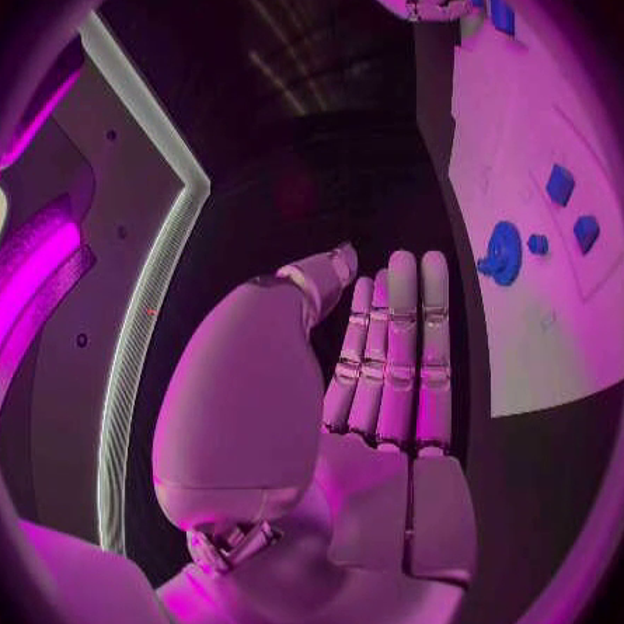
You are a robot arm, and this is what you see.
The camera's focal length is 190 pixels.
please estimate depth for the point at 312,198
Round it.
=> 97cm
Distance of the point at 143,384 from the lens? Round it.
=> 97cm
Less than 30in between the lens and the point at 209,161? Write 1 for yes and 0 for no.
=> 0
